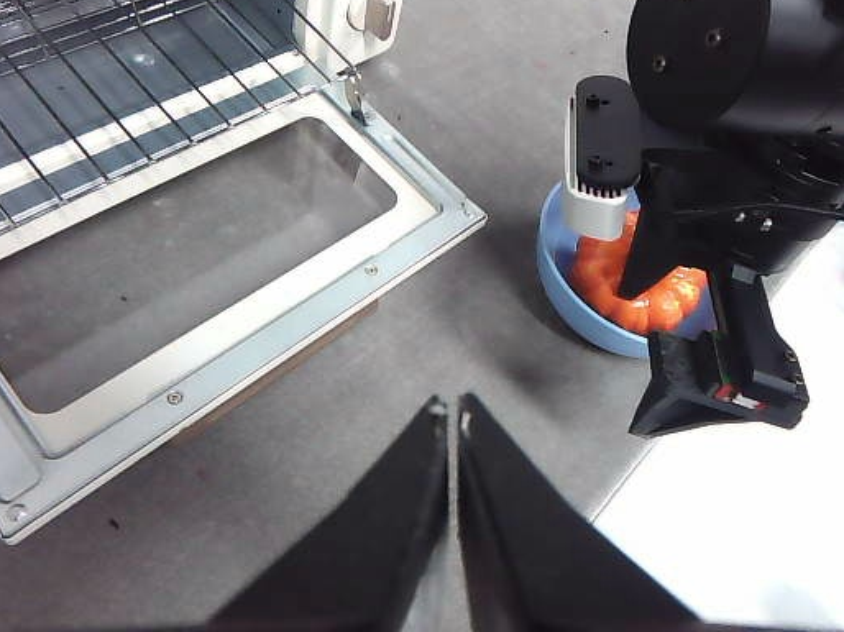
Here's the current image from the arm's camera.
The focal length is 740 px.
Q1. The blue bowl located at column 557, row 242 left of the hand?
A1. Nope

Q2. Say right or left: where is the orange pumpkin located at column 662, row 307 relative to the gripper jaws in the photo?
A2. Right

